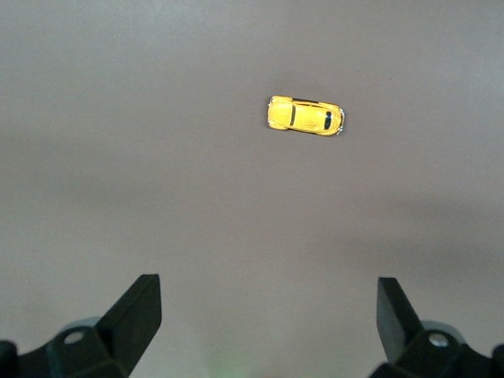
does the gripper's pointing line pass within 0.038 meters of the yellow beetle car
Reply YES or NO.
NO
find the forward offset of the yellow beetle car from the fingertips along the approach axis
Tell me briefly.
Around 0.360 meters to go.
